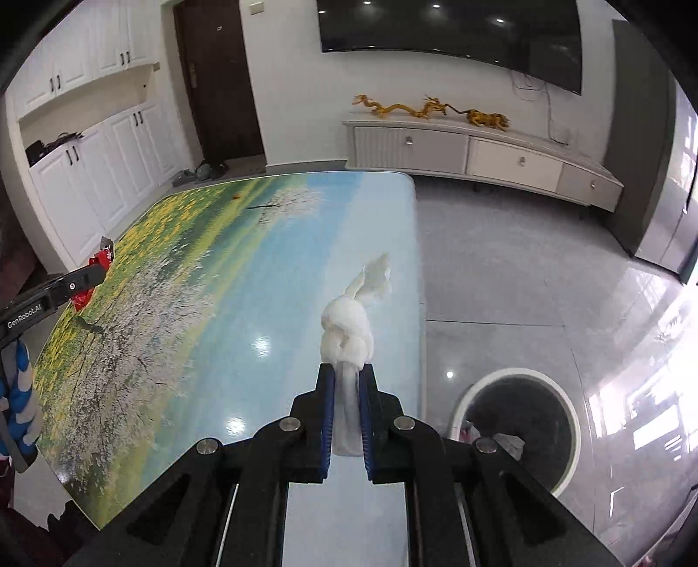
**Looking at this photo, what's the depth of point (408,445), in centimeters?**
approx. 7.0 cm

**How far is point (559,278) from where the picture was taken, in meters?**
approx. 0.868 m

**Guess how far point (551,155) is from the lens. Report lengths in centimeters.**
approx. 96.9 cm

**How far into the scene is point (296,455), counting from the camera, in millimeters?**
approx. 68 mm

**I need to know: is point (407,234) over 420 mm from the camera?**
nope

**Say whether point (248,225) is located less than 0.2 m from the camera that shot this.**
nope

